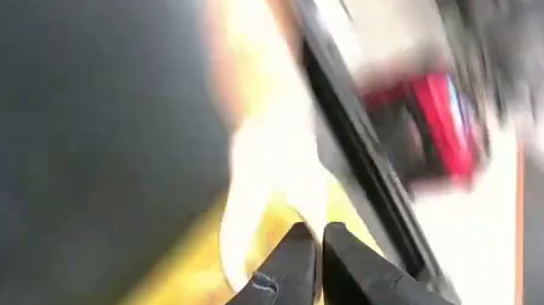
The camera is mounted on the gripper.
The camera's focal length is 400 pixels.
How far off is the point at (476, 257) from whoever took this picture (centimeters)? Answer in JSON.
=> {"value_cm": 225.3}
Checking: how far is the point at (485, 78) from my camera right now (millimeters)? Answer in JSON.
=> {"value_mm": 2662}
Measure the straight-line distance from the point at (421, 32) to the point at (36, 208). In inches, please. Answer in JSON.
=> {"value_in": 92.2}
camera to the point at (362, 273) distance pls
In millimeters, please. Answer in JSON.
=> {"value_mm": 73}
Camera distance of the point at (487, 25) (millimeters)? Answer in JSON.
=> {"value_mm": 2607}
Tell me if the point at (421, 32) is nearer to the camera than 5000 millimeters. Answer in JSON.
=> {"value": true}
